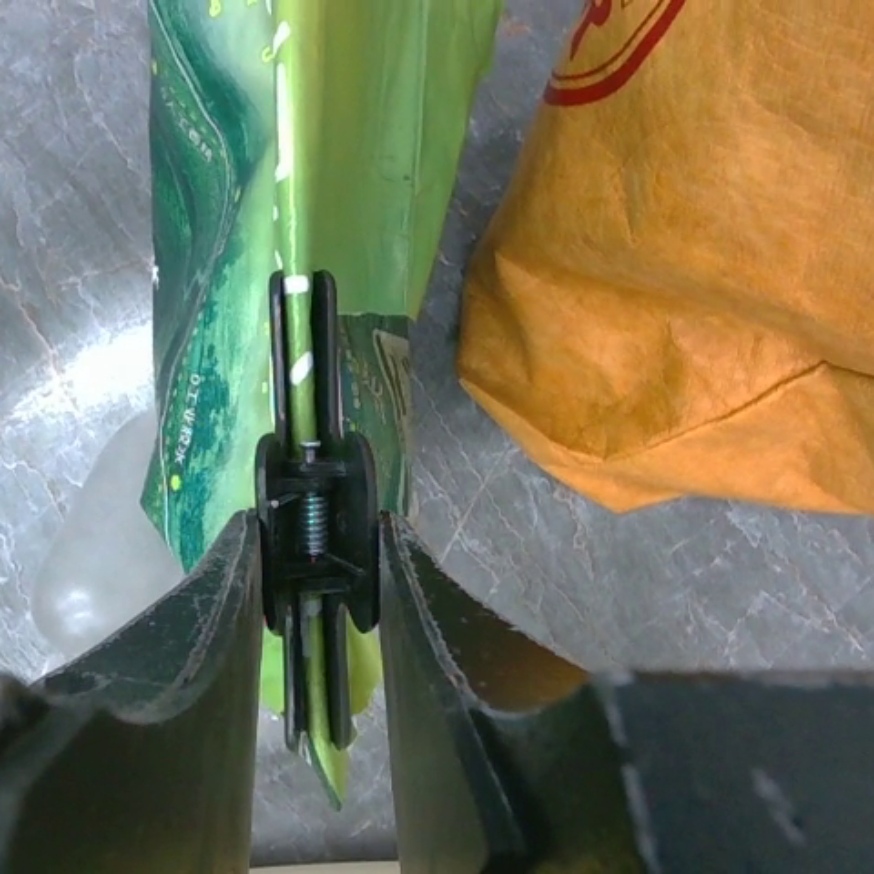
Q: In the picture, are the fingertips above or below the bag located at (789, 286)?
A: Below
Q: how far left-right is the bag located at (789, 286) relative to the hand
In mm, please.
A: Right 122mm
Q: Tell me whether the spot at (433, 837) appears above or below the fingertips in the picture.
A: Below
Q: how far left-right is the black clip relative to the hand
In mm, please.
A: Left 1mm
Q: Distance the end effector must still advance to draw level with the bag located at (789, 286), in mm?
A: 78mm
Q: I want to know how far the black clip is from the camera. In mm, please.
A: 146mm
